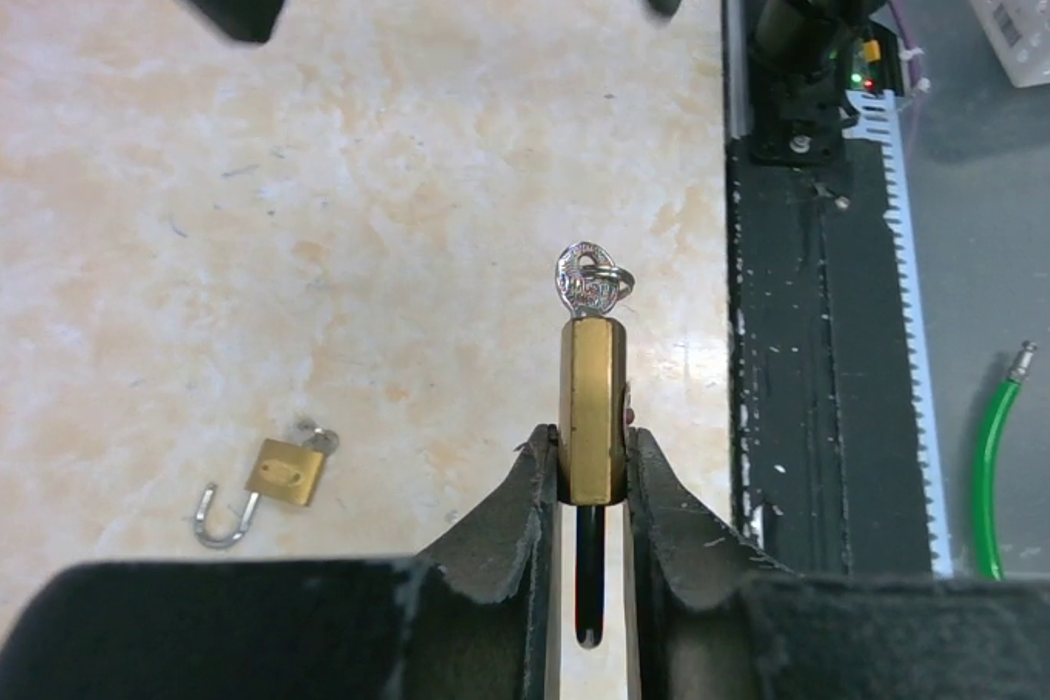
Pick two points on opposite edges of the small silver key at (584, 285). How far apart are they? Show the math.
Physical span ~ 1.3 cm
Edges: (566, 306), (609, 258)
Span in the image = sqrt((609 - 566)**2 + (306 - 258)**2) = 64 px
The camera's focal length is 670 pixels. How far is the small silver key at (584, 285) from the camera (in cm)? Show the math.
Depth = focal length * physical span / span in the image = 670 * 1.3 / 64 = 13.6 cm
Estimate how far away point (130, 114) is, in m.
0.45
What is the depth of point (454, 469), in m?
0.40
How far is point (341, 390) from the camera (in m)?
0.40
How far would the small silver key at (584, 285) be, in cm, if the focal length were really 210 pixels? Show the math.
Depth = focal length * physical span / span in the image = 210 * 1.3 / 64 = 4.3 cm
